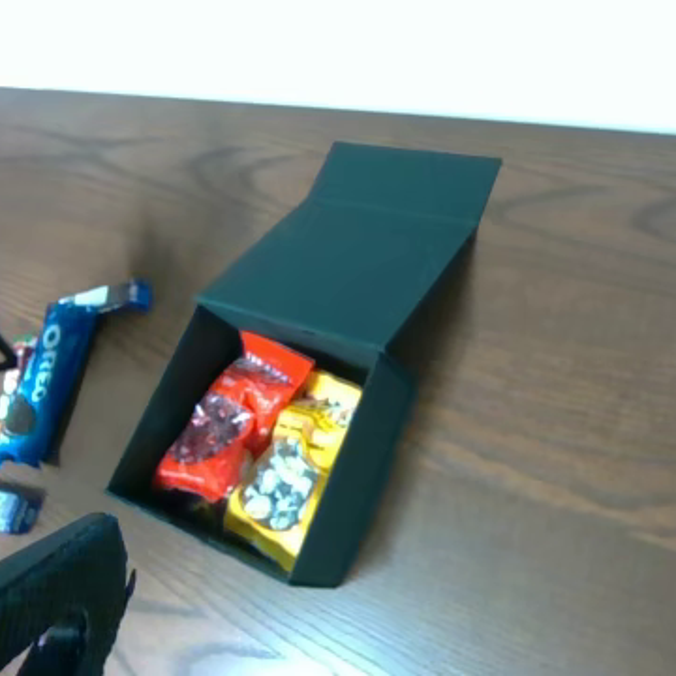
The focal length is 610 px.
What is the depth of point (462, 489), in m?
0.490
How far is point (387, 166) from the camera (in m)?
0.647
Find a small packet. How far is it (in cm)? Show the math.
Location: (224, 438)
Edges: (189, 491), (280, 346)
Apparent size = sqrt((280 - 189)**2 + (491 - 346)**2) = 171 px
Physical size ~ 13.9 cm
Distance = focal length * physical size / apparent size = 610 * 13.9 / 171 = 49.6 cm
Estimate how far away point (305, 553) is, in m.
0.427
